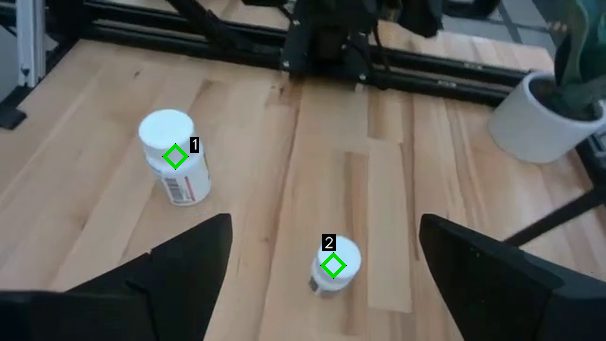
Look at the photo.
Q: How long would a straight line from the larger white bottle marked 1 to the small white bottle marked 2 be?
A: 6.1 in
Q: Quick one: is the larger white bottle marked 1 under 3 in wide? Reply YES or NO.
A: YES
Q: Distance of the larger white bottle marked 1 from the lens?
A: 10.0 in
